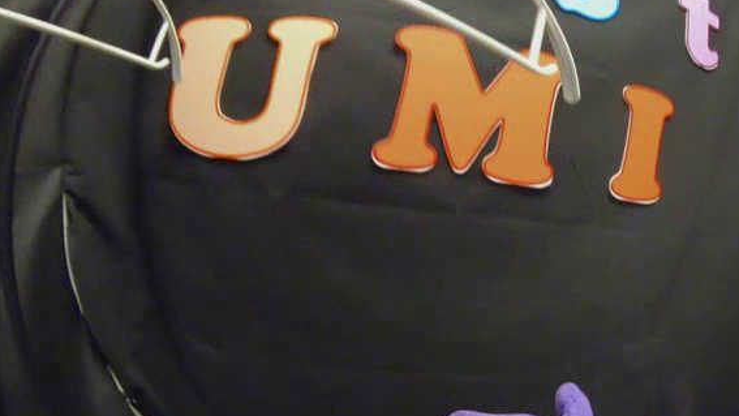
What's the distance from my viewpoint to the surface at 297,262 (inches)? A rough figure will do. 29in
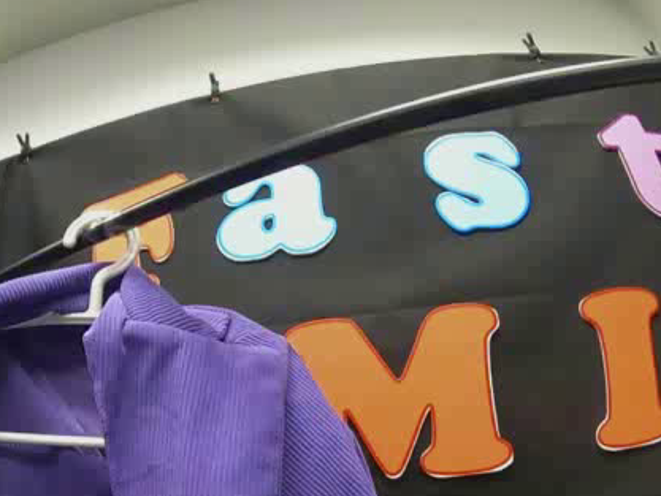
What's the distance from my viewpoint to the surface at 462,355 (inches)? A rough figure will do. 33in
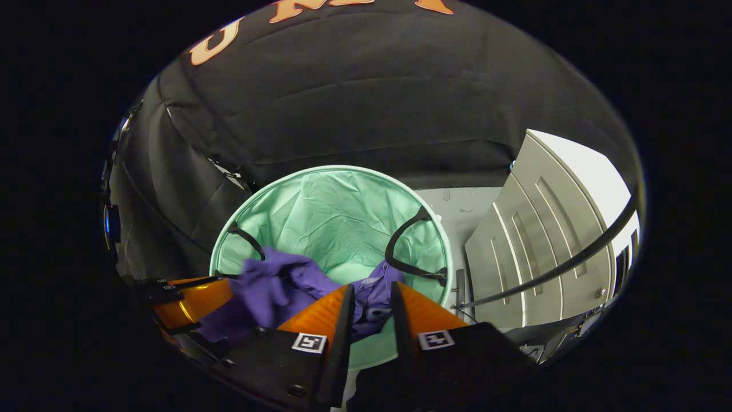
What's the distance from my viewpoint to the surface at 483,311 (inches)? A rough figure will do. 19in
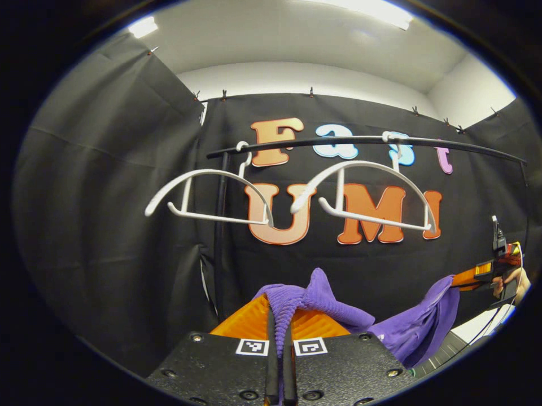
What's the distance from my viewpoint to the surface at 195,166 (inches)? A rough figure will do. 35in
